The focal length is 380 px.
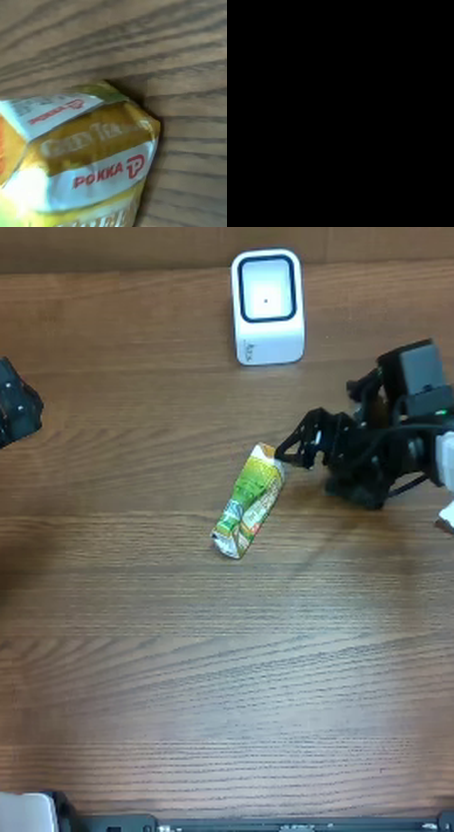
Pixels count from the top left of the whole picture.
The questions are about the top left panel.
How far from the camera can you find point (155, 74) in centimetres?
14.6

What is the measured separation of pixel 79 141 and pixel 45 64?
0.082 meters

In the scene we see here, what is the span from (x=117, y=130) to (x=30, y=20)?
91 mm

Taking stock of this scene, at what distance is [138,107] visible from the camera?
15.0cm

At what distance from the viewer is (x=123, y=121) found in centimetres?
13.8

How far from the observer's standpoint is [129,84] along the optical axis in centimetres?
15.7

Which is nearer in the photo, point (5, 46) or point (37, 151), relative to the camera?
point (37, 151)

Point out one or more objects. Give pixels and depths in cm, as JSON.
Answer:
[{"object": "carton", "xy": [60, 201], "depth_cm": 12.5}]

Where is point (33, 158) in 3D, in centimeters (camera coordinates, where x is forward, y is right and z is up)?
(11.8, -2.5, -1.4)

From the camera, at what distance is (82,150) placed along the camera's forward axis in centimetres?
12.4

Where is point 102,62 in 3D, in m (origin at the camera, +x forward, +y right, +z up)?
(0.165, -0.005, 0.022)

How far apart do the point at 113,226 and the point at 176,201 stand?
1.08 inches

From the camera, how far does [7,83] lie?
0.743 ft

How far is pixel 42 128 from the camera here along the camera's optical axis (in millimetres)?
123

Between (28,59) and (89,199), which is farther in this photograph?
(28,59)

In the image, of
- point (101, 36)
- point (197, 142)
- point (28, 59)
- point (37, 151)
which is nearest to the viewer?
point (37, 151)

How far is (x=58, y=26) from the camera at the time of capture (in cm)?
18.0
